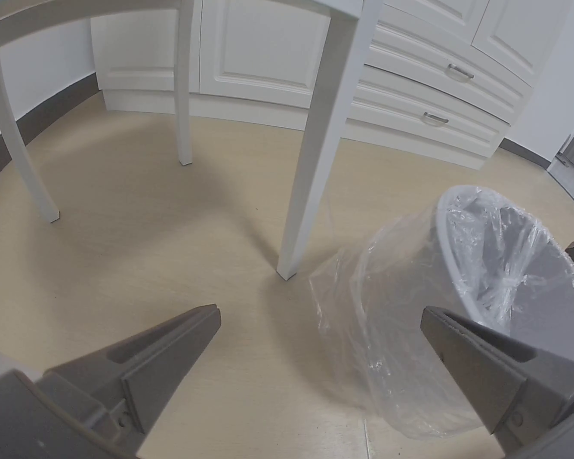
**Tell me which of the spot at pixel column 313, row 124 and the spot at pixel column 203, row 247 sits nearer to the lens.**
the spot at pixel column 313, row 124

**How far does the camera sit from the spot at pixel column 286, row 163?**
57.7 centimetres

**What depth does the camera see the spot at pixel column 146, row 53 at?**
49.3 centimetres

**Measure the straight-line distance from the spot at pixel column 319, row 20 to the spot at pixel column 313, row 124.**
52.5 centimetres

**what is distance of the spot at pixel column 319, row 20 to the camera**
43.0 centimetres

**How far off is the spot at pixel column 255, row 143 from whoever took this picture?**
62.0 centimetres

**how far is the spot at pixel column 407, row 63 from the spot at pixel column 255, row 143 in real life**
52.0 centimetres

